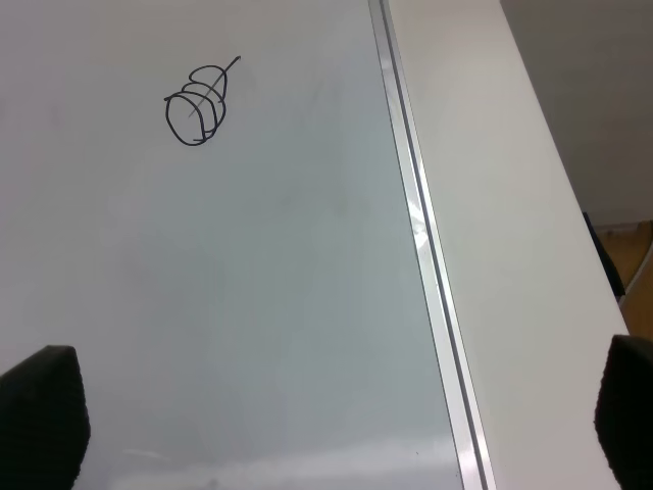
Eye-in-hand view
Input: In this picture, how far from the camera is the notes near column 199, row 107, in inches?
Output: 18.7 inches
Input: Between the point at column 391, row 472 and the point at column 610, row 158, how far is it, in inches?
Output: 26.8 inches
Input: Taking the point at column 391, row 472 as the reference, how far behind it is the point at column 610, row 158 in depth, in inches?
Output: 20.5 inches
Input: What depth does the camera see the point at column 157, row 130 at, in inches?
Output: 18.2 inches
